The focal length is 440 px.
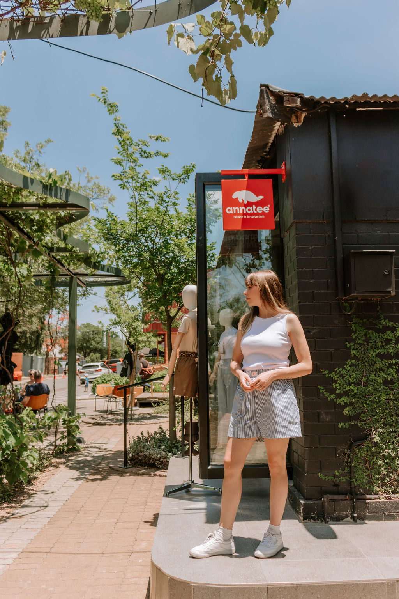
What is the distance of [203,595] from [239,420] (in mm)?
879

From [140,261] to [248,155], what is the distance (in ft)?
13.9

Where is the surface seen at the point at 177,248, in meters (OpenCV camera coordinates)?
(-0.41, -0.93, 8.22)

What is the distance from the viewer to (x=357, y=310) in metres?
3.31

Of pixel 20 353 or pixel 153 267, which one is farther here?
pixel 20 353

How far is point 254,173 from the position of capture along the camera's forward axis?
3781mm

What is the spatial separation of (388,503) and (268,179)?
105 inches

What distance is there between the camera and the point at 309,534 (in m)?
2.90

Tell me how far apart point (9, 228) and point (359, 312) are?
4646 millimetres

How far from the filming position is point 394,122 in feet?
11.3

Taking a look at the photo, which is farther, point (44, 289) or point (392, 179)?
point (44, 289)

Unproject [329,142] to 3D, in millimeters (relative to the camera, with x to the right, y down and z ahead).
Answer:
(1003, -1214, 3432)

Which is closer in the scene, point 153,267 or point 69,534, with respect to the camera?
point 69,534

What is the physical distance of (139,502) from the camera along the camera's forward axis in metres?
4.97

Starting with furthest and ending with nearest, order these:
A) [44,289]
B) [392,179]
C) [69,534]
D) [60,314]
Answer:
[44,289] > [60,314] > [69,534] > [392,179]

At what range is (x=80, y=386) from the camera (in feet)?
92.6

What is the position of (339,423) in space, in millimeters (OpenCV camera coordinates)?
(1018, 899, 3221)

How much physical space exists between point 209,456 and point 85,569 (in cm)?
122

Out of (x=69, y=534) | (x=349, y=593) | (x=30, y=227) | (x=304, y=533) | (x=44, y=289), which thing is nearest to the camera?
(x=349, y=593)

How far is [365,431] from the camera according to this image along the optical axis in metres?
3.23

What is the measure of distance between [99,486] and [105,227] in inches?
189

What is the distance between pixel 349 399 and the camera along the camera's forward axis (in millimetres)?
3230

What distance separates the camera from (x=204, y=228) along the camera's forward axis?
12.6ft
